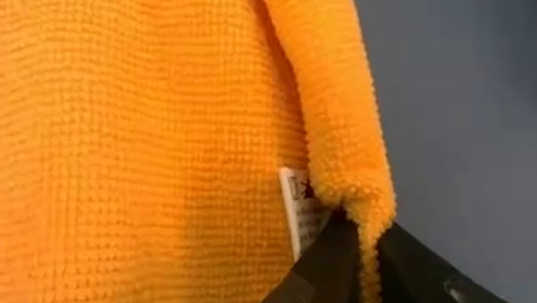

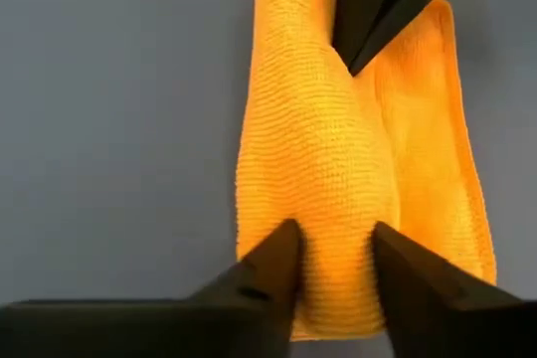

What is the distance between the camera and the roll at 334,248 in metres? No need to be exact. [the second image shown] Its depth is about 0.09 m.
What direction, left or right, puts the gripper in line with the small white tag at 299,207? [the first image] Left, judging by the image.
